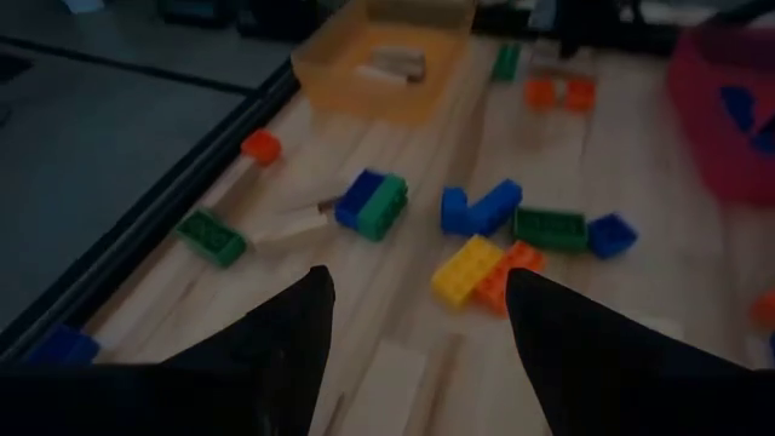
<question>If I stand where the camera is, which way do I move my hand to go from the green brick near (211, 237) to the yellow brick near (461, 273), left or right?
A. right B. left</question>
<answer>A</answer>
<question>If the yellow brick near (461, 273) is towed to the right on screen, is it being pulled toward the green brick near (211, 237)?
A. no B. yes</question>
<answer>A</answer>
